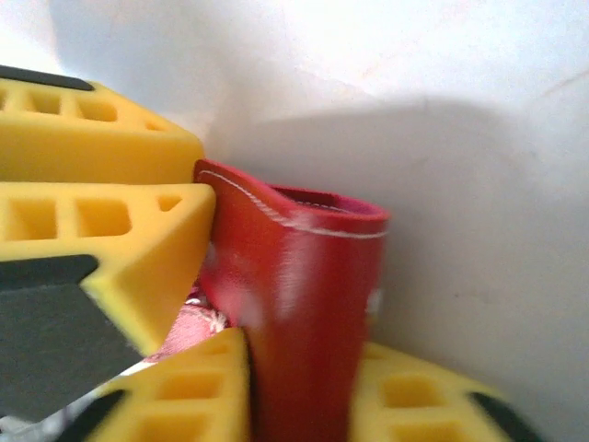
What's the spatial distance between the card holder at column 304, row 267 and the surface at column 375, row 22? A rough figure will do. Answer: Around 5 centimetres.
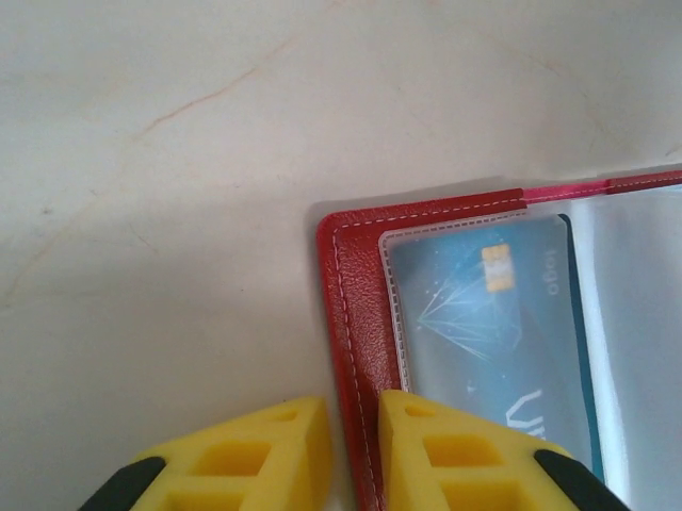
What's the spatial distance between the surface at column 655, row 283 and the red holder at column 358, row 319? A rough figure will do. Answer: Around 11 centimetres.
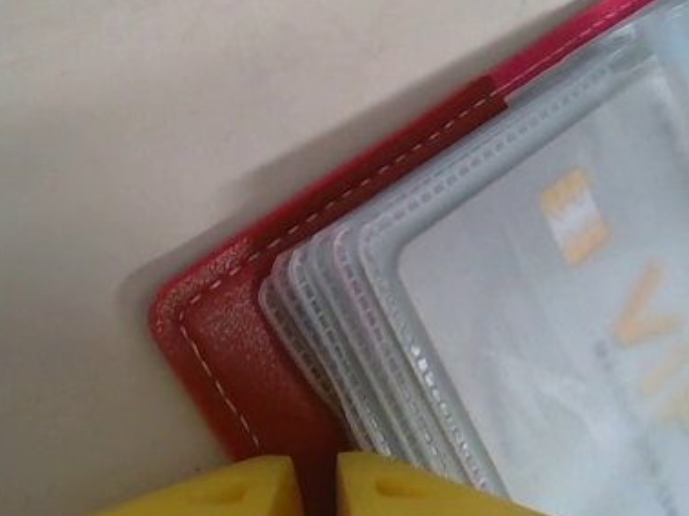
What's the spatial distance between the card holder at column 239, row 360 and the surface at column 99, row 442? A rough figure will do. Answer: Around 2 centimetres.
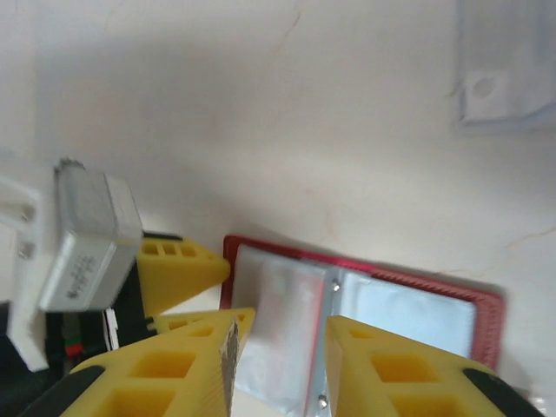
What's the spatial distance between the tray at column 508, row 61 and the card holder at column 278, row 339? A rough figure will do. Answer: Around 19 centimetres.
